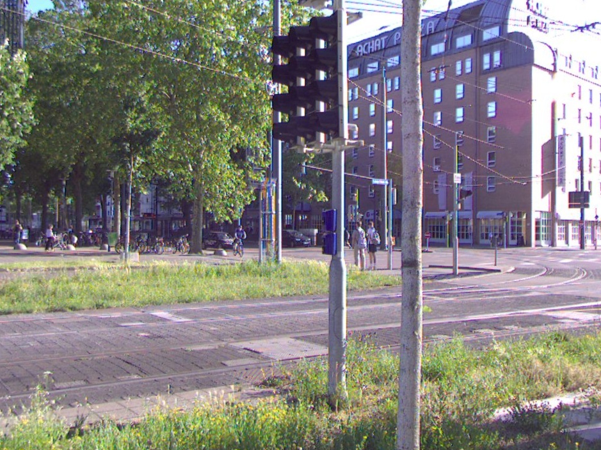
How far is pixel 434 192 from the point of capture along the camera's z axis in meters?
80.4

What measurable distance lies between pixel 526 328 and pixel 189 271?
10.5 meters

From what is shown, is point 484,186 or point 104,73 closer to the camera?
point 104,73

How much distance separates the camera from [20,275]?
52.1 ft

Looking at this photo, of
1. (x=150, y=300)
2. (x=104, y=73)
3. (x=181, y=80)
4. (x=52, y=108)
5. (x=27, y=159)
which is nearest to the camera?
(x=150, y=300)

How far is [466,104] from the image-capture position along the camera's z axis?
76.6m

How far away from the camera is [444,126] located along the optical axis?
7900 centimetres

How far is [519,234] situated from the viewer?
2859 inches

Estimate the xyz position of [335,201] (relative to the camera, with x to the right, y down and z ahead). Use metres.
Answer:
(0.31, -0.22, 5.87)

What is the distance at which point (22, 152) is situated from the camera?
54.3 metres

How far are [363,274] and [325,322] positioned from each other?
9.33 m

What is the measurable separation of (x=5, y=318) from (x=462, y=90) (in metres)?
72.8

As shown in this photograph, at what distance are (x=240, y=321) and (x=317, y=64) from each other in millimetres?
5602

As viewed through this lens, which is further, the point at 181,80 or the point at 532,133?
the point at 532,133

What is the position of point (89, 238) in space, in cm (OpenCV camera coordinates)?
(-1661, 104, 4843)

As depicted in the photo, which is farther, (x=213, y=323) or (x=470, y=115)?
(x=470, y=115)

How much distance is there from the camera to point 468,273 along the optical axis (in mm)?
21900

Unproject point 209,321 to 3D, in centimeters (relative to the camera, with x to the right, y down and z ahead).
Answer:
(-151, 152, 1034)

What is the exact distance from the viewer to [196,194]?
125 feet

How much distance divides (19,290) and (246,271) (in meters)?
7.70

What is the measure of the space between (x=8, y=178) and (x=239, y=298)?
58.8 m

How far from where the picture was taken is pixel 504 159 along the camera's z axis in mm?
72679

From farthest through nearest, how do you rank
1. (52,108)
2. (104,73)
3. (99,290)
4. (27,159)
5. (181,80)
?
(27,159), (52,108), (104,73), (181,80), (99,290)
